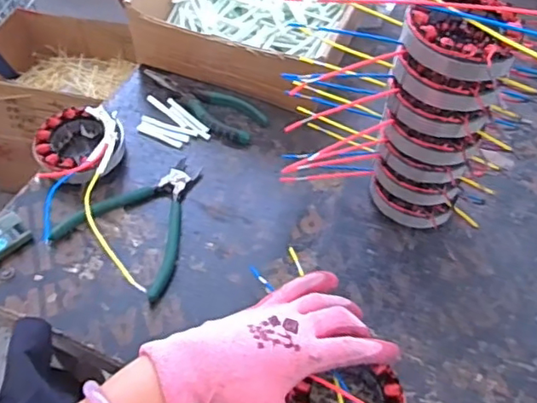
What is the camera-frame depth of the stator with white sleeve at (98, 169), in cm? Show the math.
Edges: (102, 105), (132, 287)
Actual size across the view: about 17.7 cm
Apparent size = sqrt((132 - 102)^2 + (287 - 105)^2) = 184 px
Focal length: about 560 px
Depth = focal length * actual size / apparent size = 560 * 17.7 / 184 = 53.9 cm
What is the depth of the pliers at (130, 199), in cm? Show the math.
Edges: (50, 241), (201, 175)
Actual size across the view: about 16.1 cm
Apparent size = sqrt((201 - 50)^2 + (241 - 175)^2) = 165 px
Depth = focal length * actual size / apparent size = 560 * 16.1 / 165 = 54.6 cm
